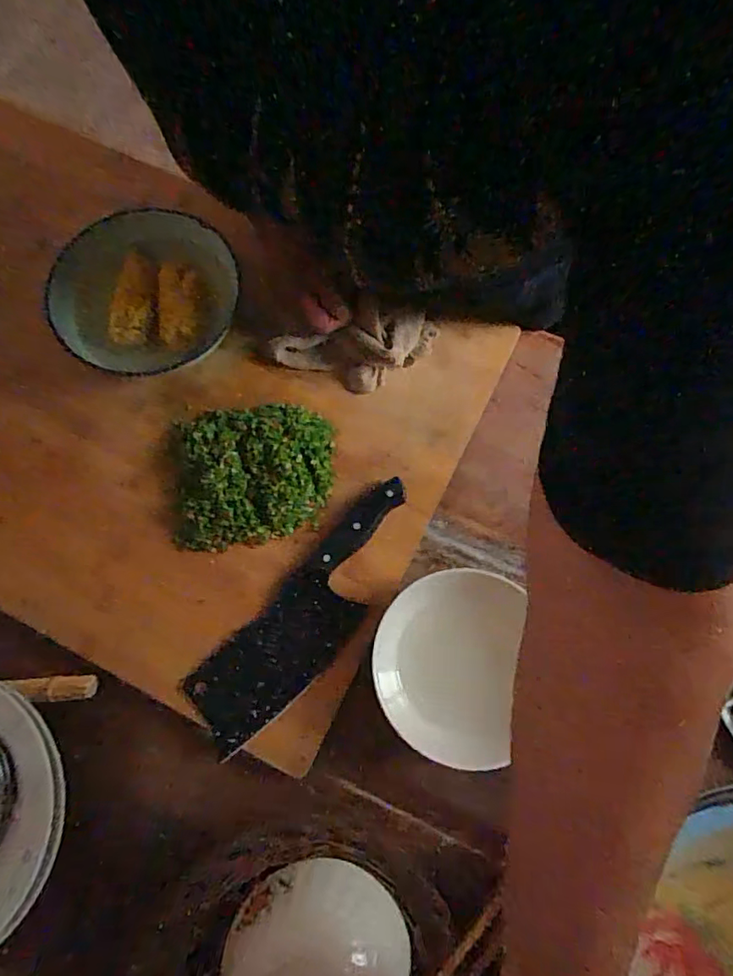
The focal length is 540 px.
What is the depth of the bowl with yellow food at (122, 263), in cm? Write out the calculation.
Edges: (44, 291), (239, 291)
True size ≈ 18.5 cm
Size in the image = 239 - 44 = 195 px
Distance from the camera = focal length * true size / size in the image = 540 * 18.5 / 195 = 51.2 cm
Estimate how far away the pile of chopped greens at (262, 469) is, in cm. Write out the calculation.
Edges: (174, 477), (334, 477)
True size ≈ 15.4 cm
Size in the image = 334 - 174 = 160 px
Distance from the camera = focal length * true size / size in the image = 540 * 15.4 / 160 = 52.0 cm
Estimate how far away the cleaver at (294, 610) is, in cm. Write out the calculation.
Edges: (405, 493), (198, 712)
True size ≈ 27.2 cm
Size in the image = sqrt((405 - 198)^2 + (712 - 493)^2) = 301 px
Distance from the camera = focal length * true size / size in the image = 540 * 27.2 / 301 = 48.8 cm
